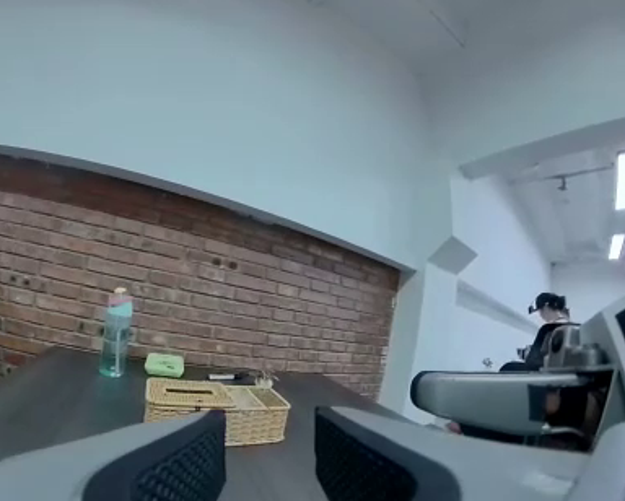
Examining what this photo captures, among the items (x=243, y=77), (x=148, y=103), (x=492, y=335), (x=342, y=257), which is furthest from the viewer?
(x=492, y=335)

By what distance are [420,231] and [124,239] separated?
5.233ft

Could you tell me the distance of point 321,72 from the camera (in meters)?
1.300

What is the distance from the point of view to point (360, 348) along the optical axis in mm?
1343

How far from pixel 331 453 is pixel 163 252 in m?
0.983

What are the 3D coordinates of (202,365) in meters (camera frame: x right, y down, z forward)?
(-0.450, 0.469, 0.873)

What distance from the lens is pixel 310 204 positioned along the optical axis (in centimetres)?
111.0

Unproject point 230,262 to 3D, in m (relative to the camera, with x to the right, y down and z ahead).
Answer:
(-0.351, 0.047, 1.011)

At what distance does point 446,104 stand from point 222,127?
1808 millimetres

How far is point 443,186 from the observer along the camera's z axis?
150.7 cm

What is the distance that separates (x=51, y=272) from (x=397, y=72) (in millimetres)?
2539

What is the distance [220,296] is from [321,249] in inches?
22.30

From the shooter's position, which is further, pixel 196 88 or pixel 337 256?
pixel 337 256

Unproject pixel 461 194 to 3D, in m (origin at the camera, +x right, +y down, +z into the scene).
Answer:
(0.976, -0.386, 1.530)

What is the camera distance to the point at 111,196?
779mm

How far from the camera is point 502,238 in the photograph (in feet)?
8.311

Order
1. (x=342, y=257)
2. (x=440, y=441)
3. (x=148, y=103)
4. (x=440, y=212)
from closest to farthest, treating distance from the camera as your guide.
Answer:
(x=440, y=441)
(x=148, y=103)
(x=342, y=257)
(x=440, y=212)

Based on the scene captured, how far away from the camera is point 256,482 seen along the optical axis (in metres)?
0.301

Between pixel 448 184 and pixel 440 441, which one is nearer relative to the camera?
pixel 440 441

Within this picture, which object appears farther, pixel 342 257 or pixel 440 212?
pixel 440 212

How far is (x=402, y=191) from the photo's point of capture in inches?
59.79

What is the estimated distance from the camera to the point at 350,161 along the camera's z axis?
129.4 centimetres

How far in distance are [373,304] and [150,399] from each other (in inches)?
50.75
